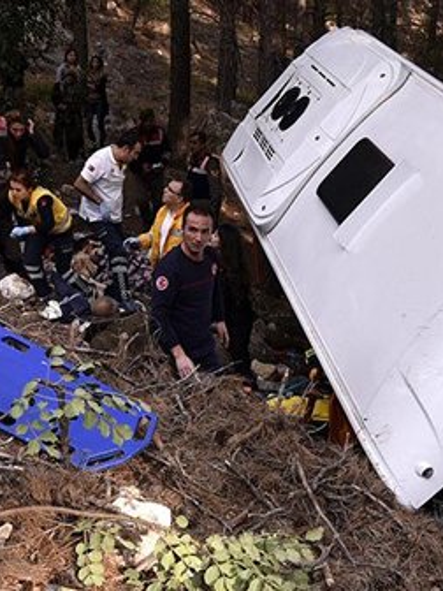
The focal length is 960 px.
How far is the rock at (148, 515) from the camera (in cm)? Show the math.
Endpoints: (109, 504), (162, 536)
True size ≈ 22.3 cm
Size in pixels = sqrt((162 - 109)^2 + (536 - 504)^2) = 62 px
Distance from the camera = focal length * true size / size in pixels = 960 * 22.3 / 62 = 345.3 cm
